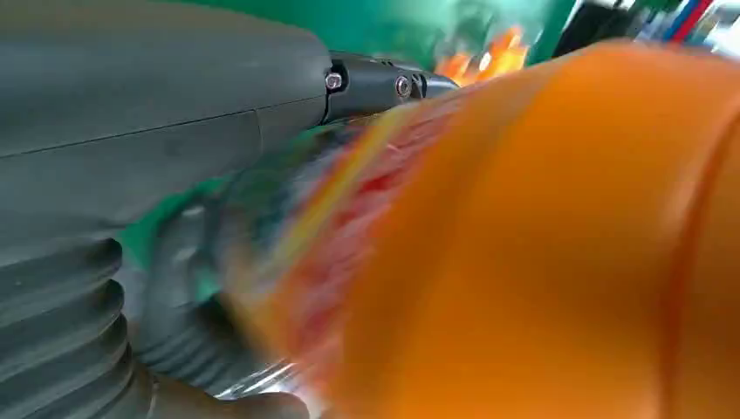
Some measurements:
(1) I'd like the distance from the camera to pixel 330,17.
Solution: 300 mm.
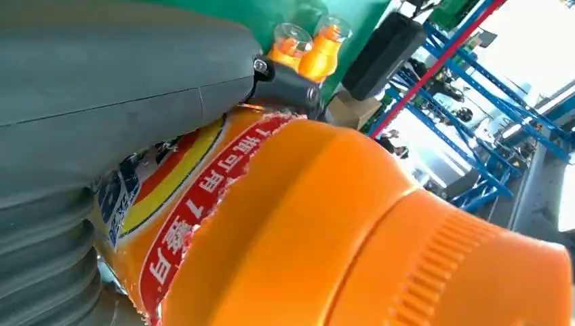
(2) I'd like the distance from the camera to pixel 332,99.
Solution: 1043 mm.
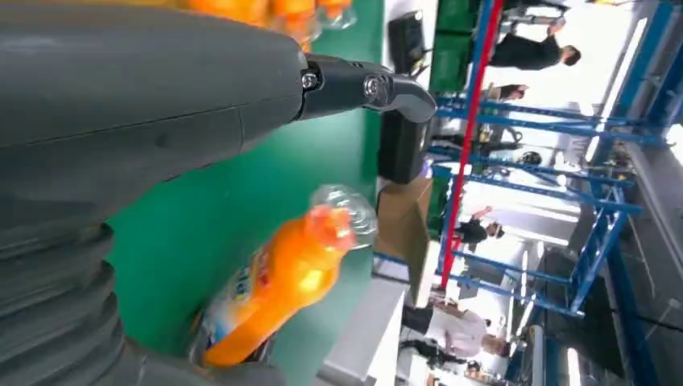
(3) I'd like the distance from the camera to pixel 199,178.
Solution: 401 mm.
